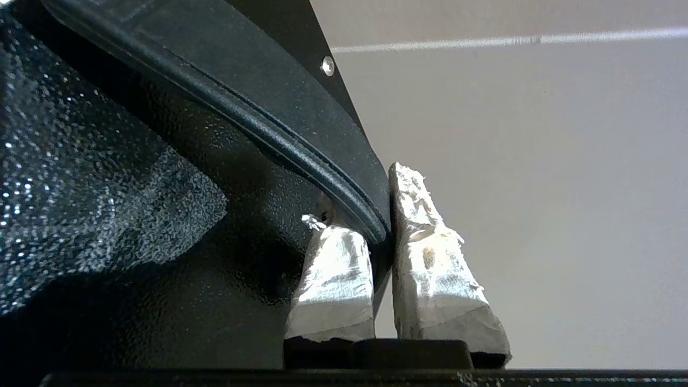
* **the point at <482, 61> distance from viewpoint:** 17.2 inches
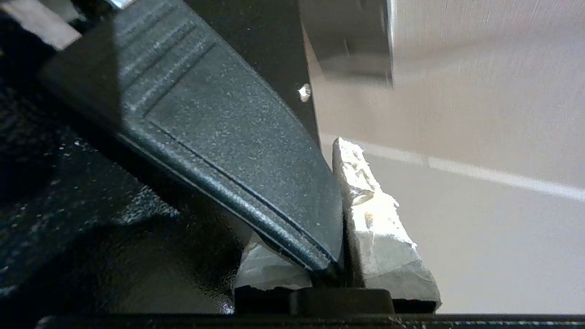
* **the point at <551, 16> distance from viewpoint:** 8.4 inches
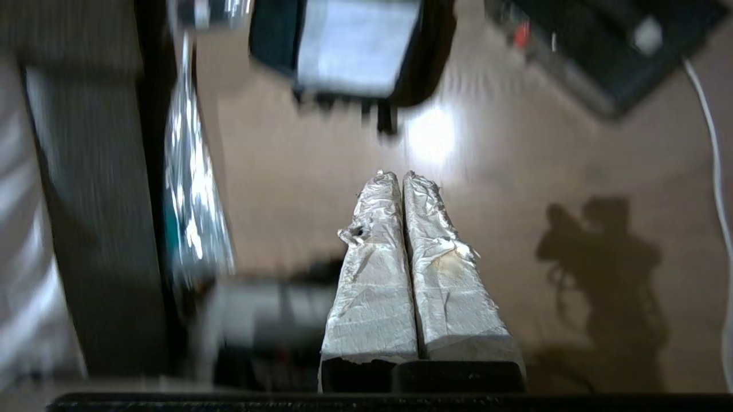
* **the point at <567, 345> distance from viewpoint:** 28.4 inches
